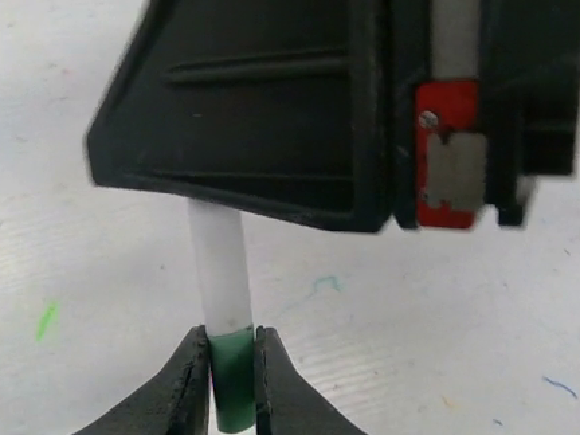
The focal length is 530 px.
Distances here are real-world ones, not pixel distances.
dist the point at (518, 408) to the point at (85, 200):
26cm.
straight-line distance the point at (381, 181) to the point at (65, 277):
21cm.
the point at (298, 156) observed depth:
9cm.
